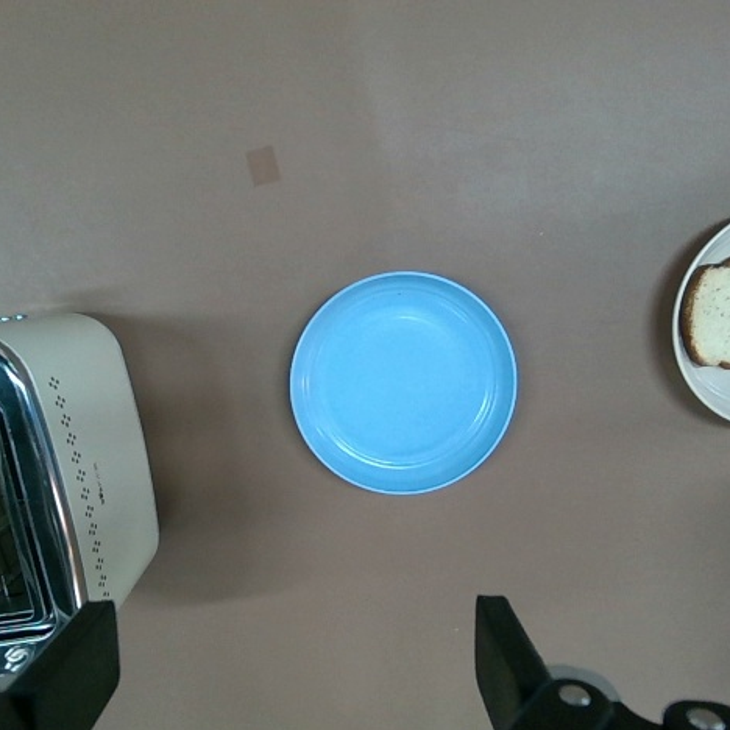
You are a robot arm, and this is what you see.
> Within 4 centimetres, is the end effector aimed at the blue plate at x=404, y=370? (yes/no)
No
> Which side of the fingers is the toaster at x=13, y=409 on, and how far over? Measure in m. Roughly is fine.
Left by 0.19 metres
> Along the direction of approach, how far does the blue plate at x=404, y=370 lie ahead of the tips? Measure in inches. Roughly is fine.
15 inches
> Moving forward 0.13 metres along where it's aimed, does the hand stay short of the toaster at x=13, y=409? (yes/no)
Yes
